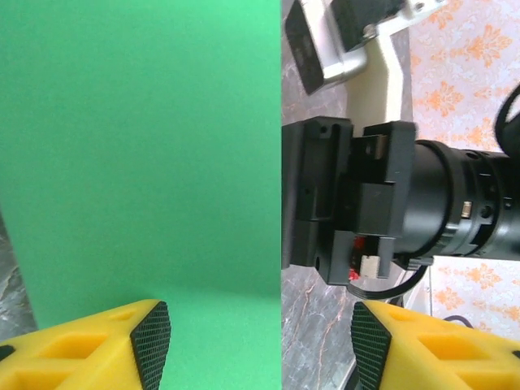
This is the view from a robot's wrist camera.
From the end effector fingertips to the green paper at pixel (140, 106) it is 7 cm.
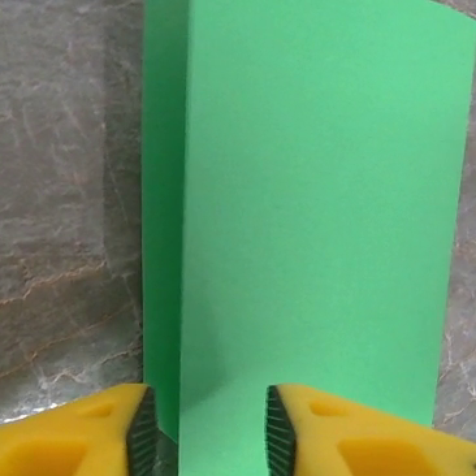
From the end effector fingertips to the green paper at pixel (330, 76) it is 7 cm.
